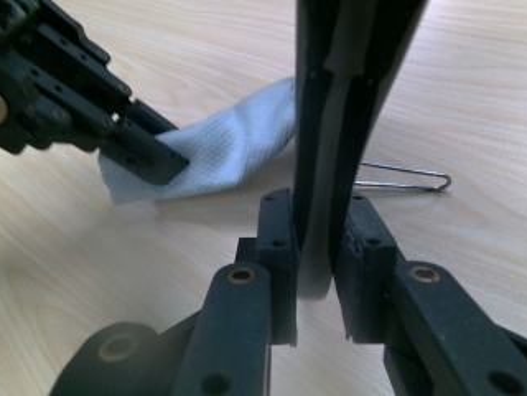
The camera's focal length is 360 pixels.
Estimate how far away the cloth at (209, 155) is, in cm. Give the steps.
Physical size ≈ 3.8 cm
Opposite edges: (196, 124), (223, 188)
Size in the image = sqrt((223 - 196)^2 + (188 - 124)^2) = 69 px
Distance from the camera = focal length * physical size / size in the image = 360 * 3.8 / 69 = 19.8 cm
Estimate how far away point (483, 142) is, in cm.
21.4
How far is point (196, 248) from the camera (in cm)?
20.7
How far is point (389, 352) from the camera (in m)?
0.08
